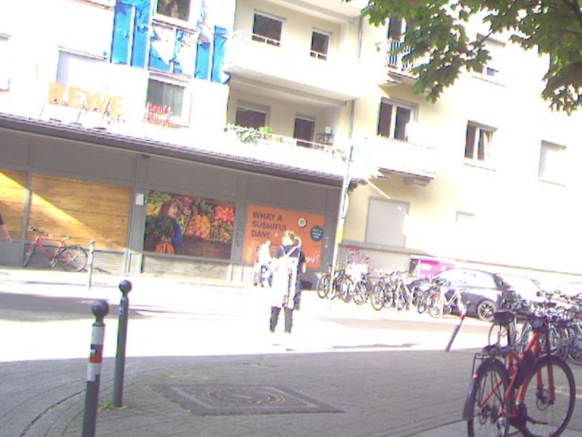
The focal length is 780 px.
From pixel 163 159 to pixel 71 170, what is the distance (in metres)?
2.57

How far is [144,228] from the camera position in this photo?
24.0 metres

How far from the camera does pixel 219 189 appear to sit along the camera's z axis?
25.1 metres

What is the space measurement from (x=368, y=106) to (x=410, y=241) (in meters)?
4.88

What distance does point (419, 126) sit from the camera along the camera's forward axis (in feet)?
93.5

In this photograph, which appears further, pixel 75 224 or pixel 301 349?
pixel 75 224

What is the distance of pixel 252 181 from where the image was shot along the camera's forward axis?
2550cm

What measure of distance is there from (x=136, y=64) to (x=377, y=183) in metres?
8.71

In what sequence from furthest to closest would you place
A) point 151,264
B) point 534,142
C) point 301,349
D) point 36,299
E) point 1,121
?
point 534,142, point 151,264, point 1,121, point 36,299, point 301,349

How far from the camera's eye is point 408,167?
27.1 meters

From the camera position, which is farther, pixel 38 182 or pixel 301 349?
pixel 38 182

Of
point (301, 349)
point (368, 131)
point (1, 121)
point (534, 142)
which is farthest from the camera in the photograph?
point (534, 142)

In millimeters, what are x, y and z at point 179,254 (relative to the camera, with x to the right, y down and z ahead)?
(-3194, 1070, 24512)

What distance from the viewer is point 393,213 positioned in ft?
92.0

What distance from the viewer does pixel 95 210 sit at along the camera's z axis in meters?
23.5

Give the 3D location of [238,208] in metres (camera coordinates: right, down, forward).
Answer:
(-1.53, -0.29, 25.31)

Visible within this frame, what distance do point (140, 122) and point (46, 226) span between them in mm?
3839

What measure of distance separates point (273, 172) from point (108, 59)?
5.35 m

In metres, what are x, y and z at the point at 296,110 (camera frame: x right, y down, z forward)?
(0.31, -3.57, 27.70)

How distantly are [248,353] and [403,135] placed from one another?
64.8 feet

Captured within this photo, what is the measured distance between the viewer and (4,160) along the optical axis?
2248cm

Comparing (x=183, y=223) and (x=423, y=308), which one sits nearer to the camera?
(x=423, y=308)

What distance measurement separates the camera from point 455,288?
74.5 feet
